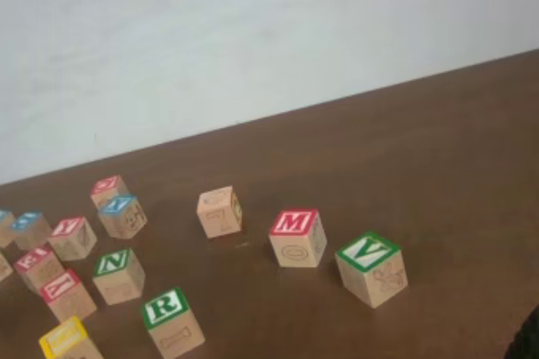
[request] the block at (372, 269) how wide
(A) 24 mm (B) 41 mm (C) 14 mm (D) 71 mm
[reply] (B) 41 mm
[request] So how far is the block at (372, 269) from the cube at (73, 356)?
(A) 440 mm (B) 301 mm (C) 206 mm
[reply] (C) 206 mm
